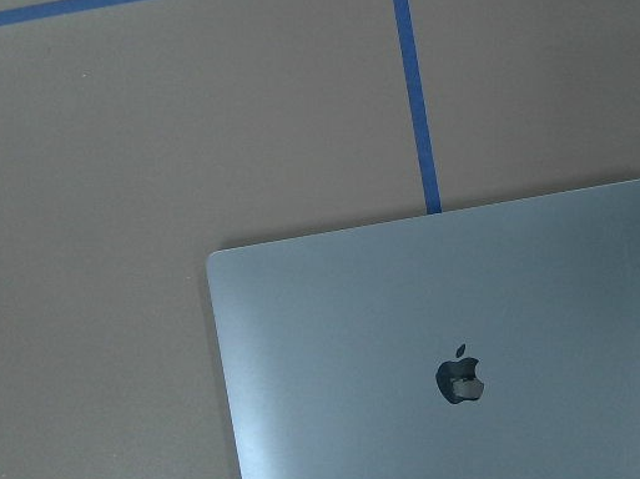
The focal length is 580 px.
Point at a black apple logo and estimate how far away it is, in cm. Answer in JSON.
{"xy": [460, 374], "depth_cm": 38.9}
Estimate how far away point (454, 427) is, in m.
0.39
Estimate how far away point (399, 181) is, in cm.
39.6
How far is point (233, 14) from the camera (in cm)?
39.7
